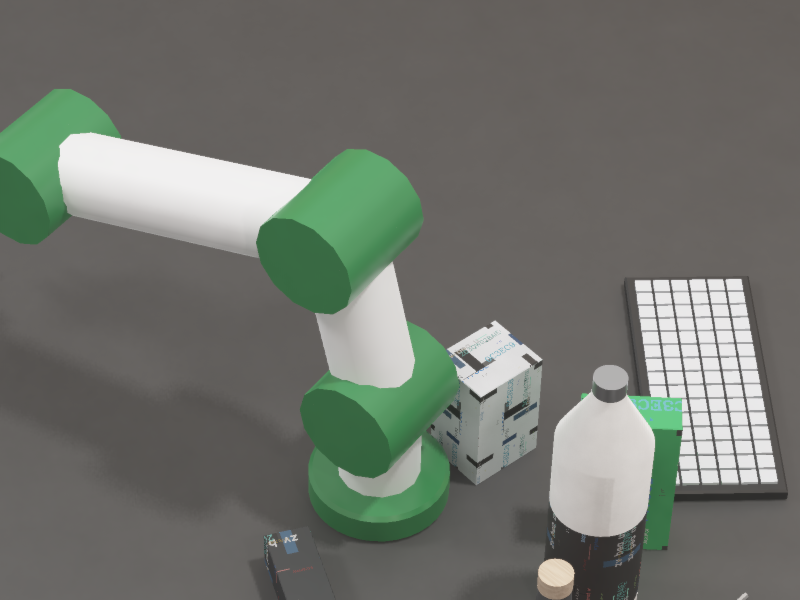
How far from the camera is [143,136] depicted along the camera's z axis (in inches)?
116.87

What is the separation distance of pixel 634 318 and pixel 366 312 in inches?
17.48

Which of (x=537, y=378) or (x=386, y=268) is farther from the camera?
(x=537, y=378)

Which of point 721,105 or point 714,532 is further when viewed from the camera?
point 721,105

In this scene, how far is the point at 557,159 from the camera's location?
2951mm

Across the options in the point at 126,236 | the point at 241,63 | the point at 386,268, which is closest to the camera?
the point at 386,268

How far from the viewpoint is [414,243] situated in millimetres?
2851

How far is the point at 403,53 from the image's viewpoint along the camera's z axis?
3078 millimetres

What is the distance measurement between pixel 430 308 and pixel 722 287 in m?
0.304

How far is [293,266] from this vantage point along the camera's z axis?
237.1cm

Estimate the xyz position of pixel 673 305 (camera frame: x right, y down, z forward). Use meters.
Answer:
(0.282, 0.006, 2.770)

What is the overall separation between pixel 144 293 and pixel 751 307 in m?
0.629

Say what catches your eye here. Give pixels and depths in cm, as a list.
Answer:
- box (490, 403): 253.8 cm
- bottle (601, 490): 231.7 cm

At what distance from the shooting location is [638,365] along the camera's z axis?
2.708 m

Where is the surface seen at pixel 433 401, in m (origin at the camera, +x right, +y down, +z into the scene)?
(0.031, 0.094, 2.491)

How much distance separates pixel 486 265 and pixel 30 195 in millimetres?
563

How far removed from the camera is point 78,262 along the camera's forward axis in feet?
9.261

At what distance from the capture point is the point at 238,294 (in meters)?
2.792
